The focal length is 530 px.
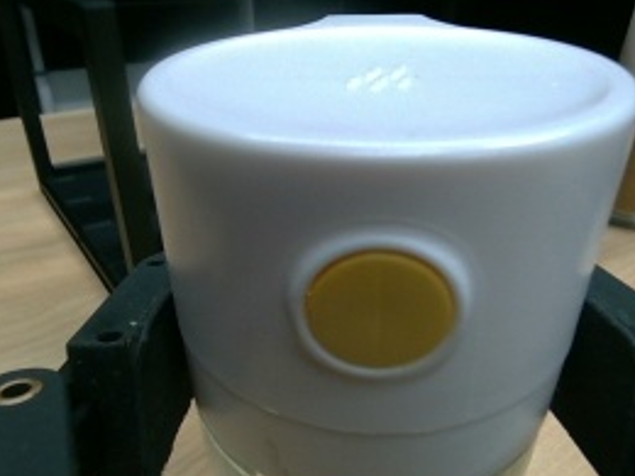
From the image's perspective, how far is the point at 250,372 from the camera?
0.063 metres

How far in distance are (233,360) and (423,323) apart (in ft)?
0.077

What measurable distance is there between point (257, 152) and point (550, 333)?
42 mm

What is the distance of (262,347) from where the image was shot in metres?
0.060

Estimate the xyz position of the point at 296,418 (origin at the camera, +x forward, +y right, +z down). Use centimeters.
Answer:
(6.3, -0.2, 2.2)

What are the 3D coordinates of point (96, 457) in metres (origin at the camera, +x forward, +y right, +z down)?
(0.070, -0.030, 0.030)

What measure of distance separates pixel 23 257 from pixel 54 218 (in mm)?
48

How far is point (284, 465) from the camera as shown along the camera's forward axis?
6.7 cm

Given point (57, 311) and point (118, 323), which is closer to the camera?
point (118, 323)

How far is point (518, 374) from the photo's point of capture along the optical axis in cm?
6.4

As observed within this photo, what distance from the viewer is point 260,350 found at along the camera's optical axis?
0.061m

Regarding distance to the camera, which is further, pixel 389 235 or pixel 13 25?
pixel 13 25

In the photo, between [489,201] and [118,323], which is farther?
[118,323]

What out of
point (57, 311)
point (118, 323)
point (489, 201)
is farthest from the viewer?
point (57, 311)

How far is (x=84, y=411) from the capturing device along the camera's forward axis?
0.067 meters

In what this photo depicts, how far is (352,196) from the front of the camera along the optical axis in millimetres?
50

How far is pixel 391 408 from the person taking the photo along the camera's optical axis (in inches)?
2.38

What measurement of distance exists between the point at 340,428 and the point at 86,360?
0.034 meters

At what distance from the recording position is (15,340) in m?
0.239

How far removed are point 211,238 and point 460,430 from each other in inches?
1.48

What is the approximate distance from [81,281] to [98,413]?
0.767 feet

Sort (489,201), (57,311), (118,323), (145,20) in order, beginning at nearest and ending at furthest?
(489,201), (118,323), (57,311), (145,20)

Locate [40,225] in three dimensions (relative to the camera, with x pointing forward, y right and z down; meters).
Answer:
(0.333, -0.176, -0.008)
